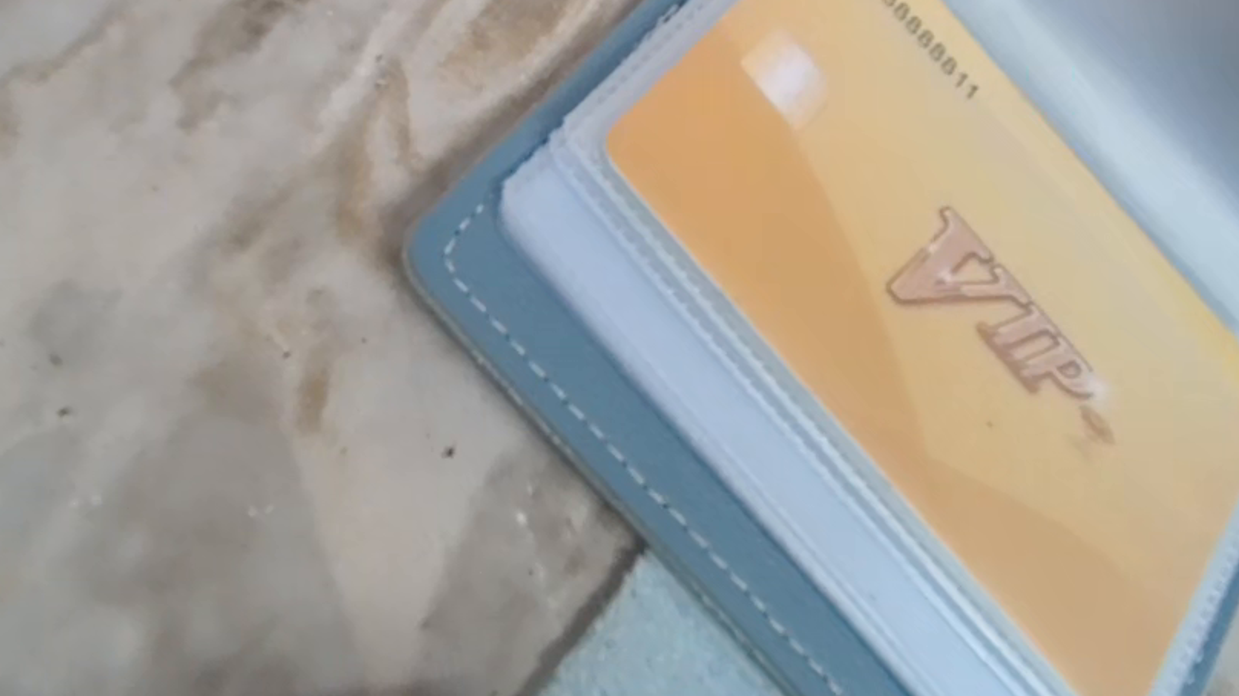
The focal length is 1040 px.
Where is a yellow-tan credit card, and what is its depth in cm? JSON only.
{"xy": [836, 152], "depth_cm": 12.7}
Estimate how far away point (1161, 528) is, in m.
0.13
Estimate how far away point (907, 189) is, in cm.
12.9
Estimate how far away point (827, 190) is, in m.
0.12
